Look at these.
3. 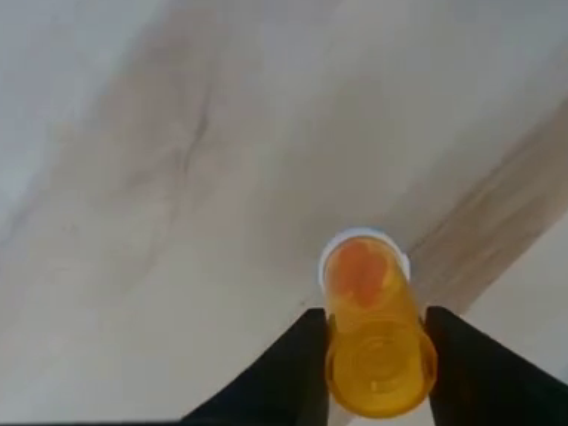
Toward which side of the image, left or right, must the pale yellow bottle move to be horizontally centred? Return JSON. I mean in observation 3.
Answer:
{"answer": "left"}
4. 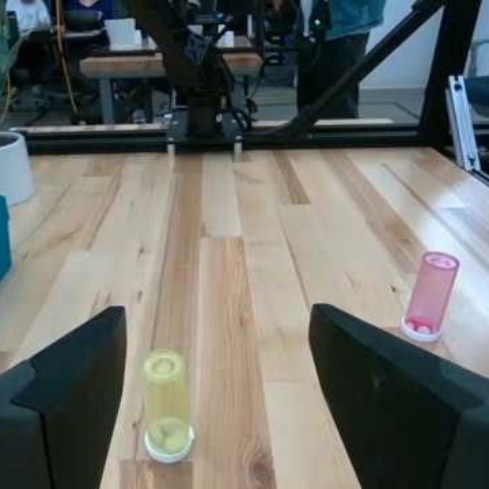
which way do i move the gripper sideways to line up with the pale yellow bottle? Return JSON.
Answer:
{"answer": "left"}
